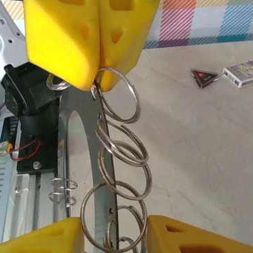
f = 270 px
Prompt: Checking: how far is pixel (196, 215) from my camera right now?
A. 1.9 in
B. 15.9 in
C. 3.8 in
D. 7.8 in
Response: B

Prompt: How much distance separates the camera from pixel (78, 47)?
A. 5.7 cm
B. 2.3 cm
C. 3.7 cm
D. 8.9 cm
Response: D

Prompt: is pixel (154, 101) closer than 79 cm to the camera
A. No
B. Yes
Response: B

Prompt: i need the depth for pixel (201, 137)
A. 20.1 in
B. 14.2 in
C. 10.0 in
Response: A

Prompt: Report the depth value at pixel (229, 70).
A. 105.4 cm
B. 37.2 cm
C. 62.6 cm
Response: C

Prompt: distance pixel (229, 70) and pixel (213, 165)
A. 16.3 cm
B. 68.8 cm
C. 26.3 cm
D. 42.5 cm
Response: C

